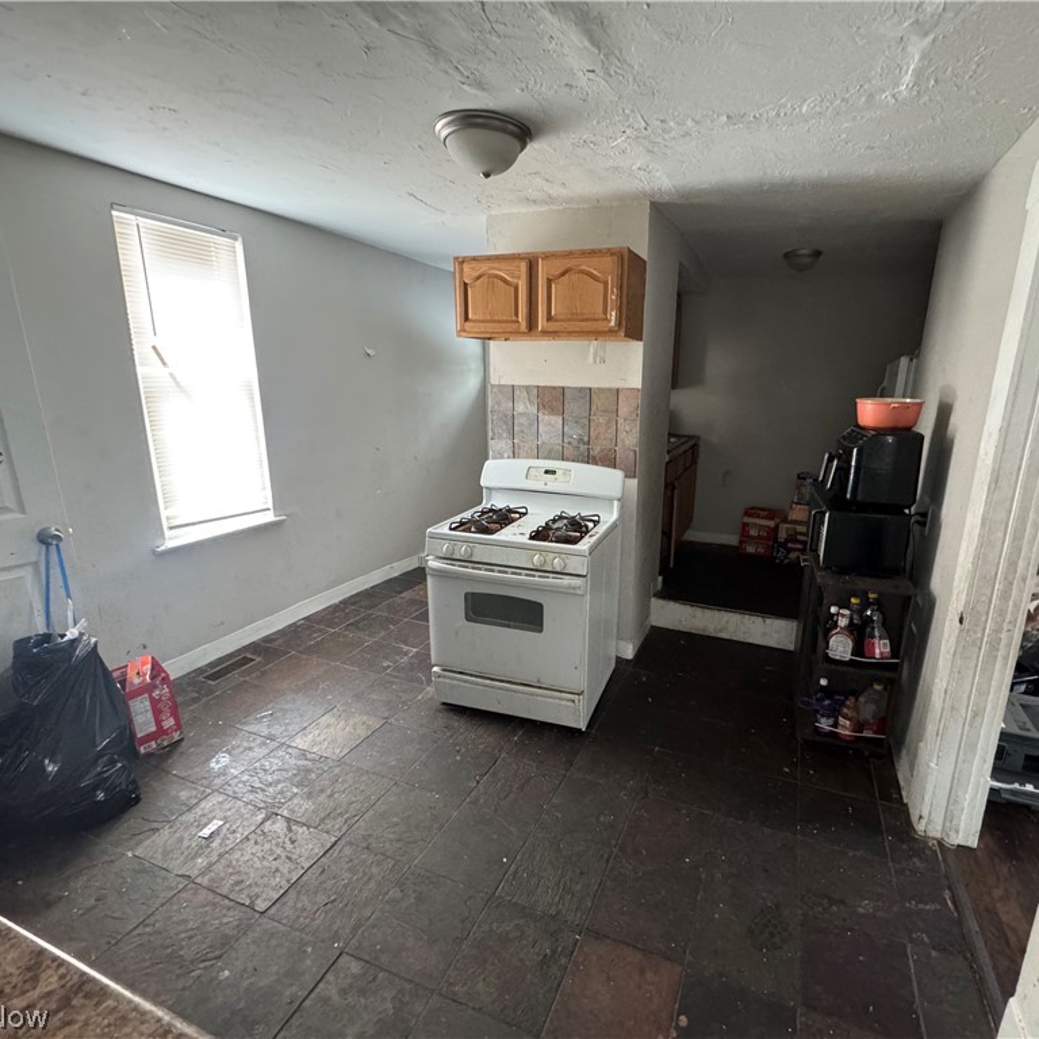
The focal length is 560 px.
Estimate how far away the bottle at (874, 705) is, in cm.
255.7
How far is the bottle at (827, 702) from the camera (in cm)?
258.3
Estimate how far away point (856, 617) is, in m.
2.542
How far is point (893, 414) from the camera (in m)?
2.365
